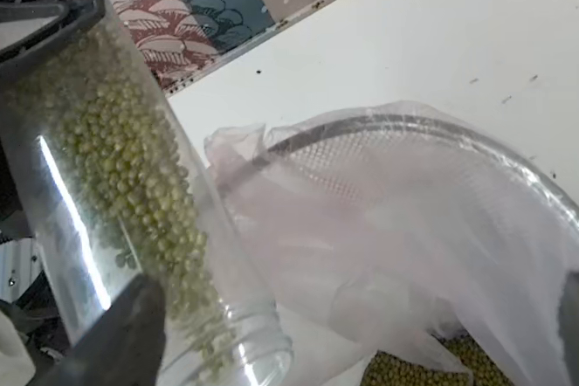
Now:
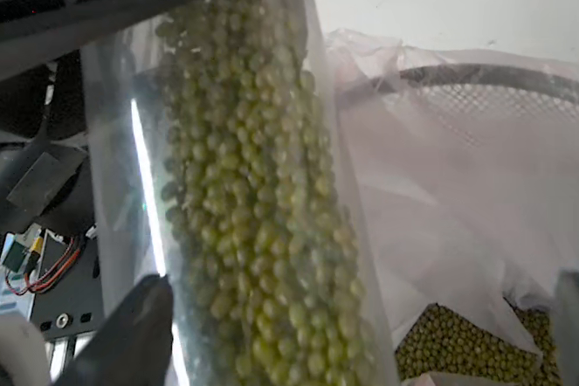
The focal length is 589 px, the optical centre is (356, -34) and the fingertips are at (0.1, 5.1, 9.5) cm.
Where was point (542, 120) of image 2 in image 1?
[379, 152]
